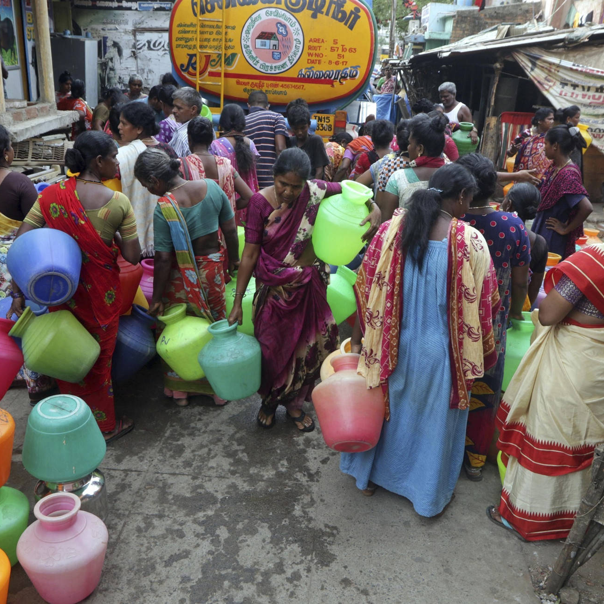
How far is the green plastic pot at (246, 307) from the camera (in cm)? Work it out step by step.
Opposite edges: (253, 277), (253, 335)
Physical size ≈ 37.5 cm
Size in pixels = 335 - 277 = 58 px
Focal length ≈ 590 px
Depth = focal length * physical size / size in pixels = 590 * 37.5 / 58 = 381.5 cm
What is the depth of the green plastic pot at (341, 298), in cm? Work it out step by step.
Opposite edges: (340, 266), (340, 324)
Physical size ≈ 38.4 cm
Size in pixels = 324 - 266 = 58 px
Depth = focal length * physical size / size in pixels = 590 * 38.4 / 58 = 390.6 cm
